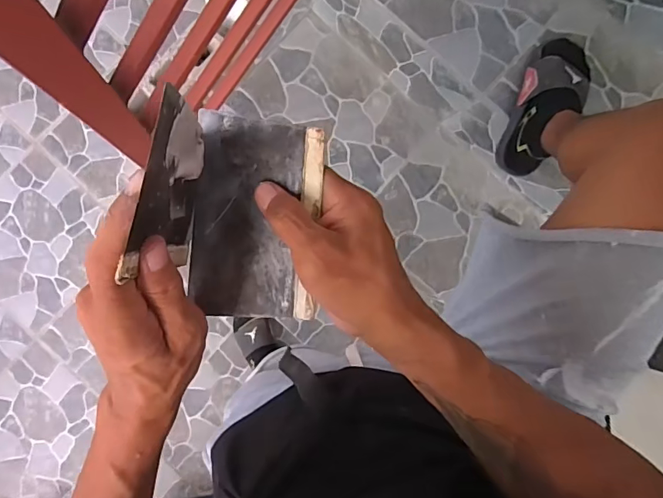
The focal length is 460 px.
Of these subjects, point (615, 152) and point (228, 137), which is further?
point (615, 152)

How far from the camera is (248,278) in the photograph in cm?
30.6

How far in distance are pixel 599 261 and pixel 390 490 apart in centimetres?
25.8

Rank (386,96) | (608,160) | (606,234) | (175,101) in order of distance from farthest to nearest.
1. (386,96)
2. (608,160)
3. (606,234)
4. (175,101)

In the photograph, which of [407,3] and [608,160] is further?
[407,3]

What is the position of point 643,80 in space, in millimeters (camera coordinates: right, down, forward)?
(563, -319, 940)

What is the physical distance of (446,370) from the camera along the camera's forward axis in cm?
29.1

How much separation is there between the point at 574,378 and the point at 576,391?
0.012 metres

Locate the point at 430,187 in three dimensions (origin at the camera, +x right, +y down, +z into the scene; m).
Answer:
(0.203, -0.140, 1.048)

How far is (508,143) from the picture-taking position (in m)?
0.849

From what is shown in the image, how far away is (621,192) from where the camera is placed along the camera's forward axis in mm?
457

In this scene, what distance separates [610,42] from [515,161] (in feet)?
1.010

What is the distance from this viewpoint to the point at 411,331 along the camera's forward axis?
11.11 inches

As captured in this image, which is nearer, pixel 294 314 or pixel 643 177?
pixel 294 314

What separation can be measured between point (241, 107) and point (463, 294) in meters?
0.637

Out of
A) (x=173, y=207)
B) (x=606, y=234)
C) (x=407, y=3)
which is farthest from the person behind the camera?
(x=407, y=3)

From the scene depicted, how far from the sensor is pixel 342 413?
0.422 m

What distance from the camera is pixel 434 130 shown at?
1046mm

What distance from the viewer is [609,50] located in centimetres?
93.1

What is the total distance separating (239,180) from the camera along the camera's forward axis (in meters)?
0.301

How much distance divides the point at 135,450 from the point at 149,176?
0.176 meters

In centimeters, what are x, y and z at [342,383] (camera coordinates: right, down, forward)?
(0.5, 12.0, 44.0)

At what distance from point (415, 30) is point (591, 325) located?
628mm
